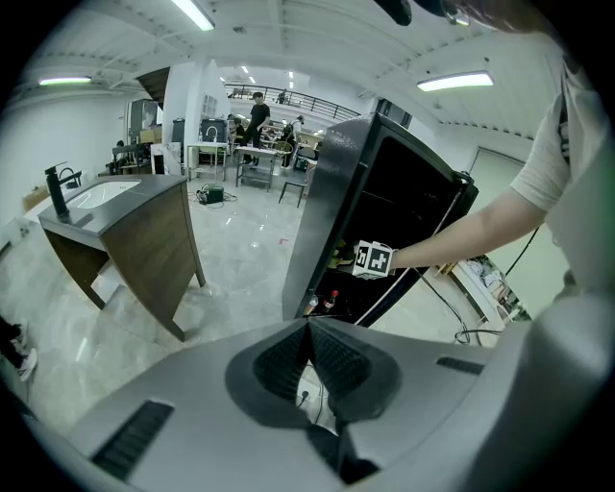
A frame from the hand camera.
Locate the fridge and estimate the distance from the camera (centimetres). 384,221, 48 centimeters
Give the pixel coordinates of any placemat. Not in frame
